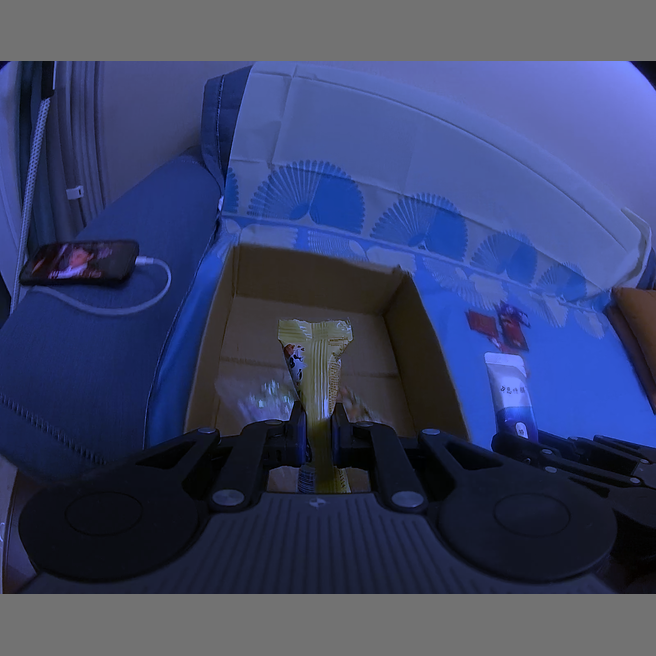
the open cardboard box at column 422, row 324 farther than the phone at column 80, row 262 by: 14.6 centimeters
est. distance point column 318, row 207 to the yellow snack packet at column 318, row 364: 60.4 centimeters
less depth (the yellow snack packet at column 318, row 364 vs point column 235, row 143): the yellow snack packet at column 318, row 364
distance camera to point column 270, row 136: 55.1 centimeters
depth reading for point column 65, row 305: 23.8 centimeters
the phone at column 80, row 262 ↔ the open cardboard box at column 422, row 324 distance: 45.4 centimeters
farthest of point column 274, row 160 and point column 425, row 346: point column 274, row 160
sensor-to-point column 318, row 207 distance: 66.4 centimeters
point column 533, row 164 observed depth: 58.4 centimeters
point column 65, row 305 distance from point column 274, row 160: 52.1 centimeters
